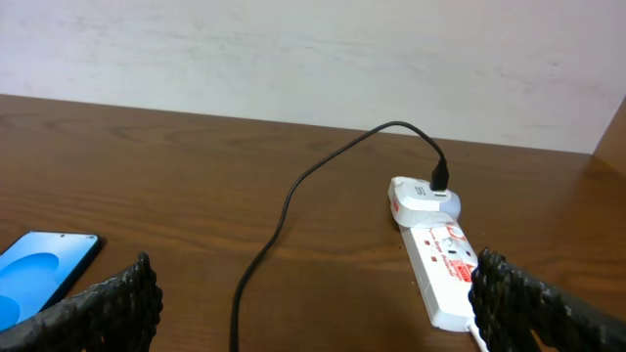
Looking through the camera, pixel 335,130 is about 0.593 m away.
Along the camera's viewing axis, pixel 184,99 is 0.603 m out.
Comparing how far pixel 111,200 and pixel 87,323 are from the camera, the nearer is pixel 87,323.
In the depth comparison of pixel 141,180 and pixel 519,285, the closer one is pixel 519,285.
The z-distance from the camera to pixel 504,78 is 0.567 m.
